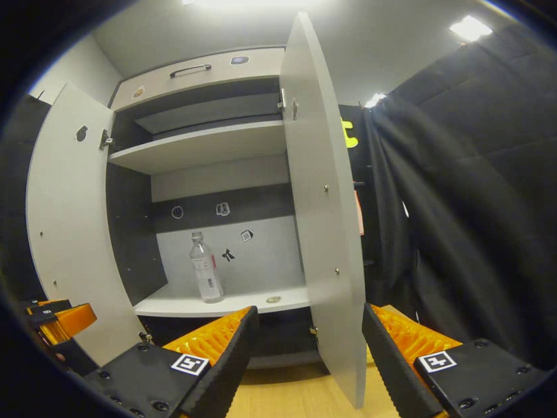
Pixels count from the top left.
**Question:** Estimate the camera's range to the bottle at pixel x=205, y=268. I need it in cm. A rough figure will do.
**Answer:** 46 cm

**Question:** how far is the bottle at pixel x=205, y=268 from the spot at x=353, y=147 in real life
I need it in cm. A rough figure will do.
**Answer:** 104 cm

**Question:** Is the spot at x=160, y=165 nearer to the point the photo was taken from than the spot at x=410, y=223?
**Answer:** yes

